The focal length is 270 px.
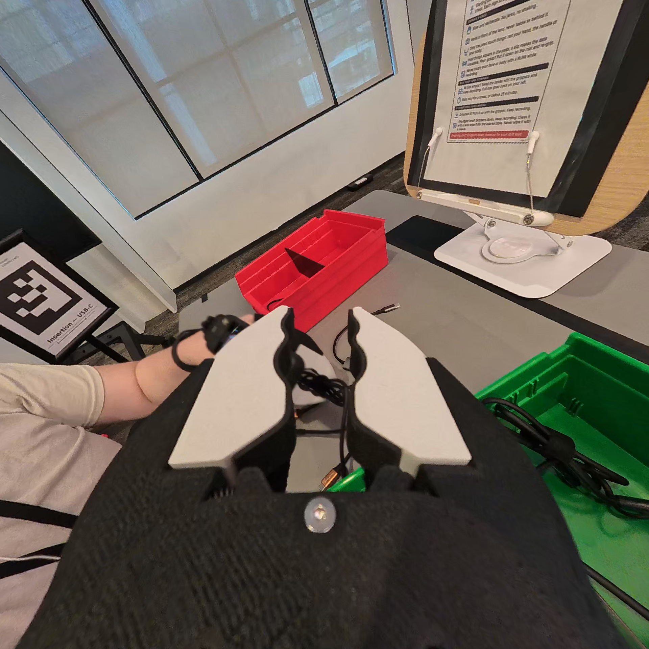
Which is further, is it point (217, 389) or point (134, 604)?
point (217, 389)

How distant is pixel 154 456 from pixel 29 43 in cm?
324.1

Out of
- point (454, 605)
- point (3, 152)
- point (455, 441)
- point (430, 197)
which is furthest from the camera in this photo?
point (3, 152)

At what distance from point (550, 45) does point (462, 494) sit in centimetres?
43.1

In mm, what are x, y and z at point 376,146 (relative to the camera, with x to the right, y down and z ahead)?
(586, -1999, 3053)

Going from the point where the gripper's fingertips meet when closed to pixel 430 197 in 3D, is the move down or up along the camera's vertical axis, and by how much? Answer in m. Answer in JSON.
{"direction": "up", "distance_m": 0.198}

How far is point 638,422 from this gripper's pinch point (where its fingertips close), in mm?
297

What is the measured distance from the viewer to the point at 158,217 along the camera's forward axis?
2539 mm

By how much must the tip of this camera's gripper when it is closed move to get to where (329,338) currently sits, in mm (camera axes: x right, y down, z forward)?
(10, 34, 369)

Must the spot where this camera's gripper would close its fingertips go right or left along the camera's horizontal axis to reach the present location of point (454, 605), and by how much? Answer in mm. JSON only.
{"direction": "right", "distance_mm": 20}

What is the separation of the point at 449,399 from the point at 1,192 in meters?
1.700

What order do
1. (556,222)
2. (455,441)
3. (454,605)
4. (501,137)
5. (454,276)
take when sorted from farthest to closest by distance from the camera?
(454,276) → (501,137) → (556,222) → (455,441) → (454,605)

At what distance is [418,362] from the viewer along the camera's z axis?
0.092 meters

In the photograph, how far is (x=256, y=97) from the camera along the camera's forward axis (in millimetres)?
2457

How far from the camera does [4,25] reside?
1752 mm

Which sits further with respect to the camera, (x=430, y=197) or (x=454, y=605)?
(x=430, y=197)

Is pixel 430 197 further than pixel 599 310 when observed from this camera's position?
Yes

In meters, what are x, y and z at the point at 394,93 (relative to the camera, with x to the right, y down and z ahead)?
(0.733, -2.425, 2.858)

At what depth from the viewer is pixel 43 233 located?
45.65 inches

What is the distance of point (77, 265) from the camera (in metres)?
2.277

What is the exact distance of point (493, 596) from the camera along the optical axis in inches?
1.61

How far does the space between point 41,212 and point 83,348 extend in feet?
2.602

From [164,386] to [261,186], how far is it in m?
2.769

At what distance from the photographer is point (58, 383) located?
411 mm

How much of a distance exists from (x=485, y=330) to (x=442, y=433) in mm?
391

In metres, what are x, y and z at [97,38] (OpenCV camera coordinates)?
(-1.607, -2.025, 1.925)

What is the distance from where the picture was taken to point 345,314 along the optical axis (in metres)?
0.542
